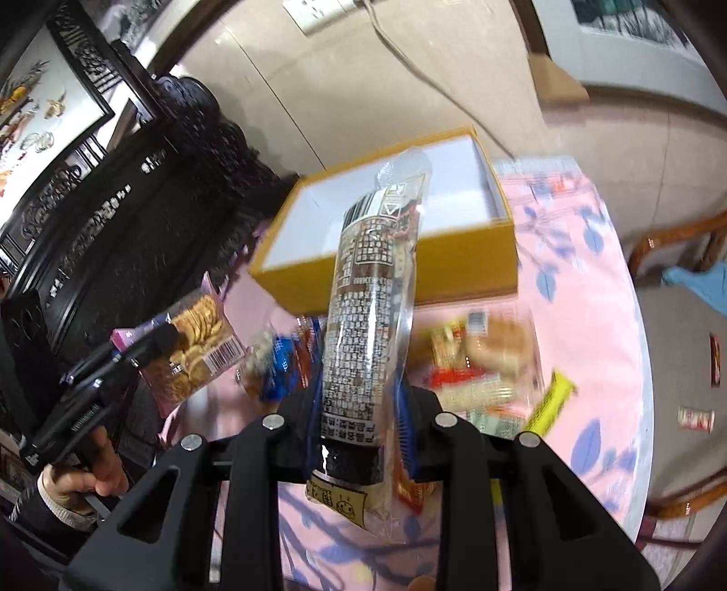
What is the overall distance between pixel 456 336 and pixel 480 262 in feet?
0.273

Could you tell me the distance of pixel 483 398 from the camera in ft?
0.760

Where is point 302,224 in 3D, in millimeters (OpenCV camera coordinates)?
(-103, -129, 475)

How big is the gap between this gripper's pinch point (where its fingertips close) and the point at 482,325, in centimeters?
16.3

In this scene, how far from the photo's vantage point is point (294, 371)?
29.7 cm

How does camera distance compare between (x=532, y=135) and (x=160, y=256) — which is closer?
(x=532, y=135)

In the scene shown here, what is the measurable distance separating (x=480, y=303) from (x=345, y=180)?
30.9cm

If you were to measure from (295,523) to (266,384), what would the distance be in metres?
0.184

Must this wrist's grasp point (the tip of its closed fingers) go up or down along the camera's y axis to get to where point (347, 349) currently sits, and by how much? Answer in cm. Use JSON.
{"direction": "up", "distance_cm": 1.8}

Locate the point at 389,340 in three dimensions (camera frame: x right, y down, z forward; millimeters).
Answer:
(10, 15, 97)

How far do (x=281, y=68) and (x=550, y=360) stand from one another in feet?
2.064

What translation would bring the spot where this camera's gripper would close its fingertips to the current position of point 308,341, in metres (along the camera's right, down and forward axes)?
(-0.060, 0.013, 0.179)

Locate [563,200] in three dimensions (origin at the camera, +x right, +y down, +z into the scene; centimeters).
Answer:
(31.5, -15.2, 33.2)

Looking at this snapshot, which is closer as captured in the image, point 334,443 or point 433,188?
point 334,443

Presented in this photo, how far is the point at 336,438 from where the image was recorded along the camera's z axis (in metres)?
0.086

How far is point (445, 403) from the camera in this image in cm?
24.4

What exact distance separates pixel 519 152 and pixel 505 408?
46.0 cm

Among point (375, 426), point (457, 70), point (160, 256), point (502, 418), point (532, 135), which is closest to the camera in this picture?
point (375, 426)

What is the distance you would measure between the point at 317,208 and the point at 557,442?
1.718ft

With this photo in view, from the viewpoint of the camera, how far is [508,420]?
21.8cm

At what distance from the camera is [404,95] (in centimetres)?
40.0

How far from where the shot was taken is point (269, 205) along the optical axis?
1.998 feet

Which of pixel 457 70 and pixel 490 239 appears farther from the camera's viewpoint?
pixel 457 70

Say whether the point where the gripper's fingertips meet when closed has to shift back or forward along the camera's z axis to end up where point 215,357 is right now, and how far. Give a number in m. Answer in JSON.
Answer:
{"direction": "forward", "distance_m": 0.080}

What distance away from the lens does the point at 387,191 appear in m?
0.116

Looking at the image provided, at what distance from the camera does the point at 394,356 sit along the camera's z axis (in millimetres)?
97

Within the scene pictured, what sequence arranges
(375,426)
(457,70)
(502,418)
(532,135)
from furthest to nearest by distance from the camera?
1. (532,135)
2. (457,70)
3. (502,418)
4. (375,426)
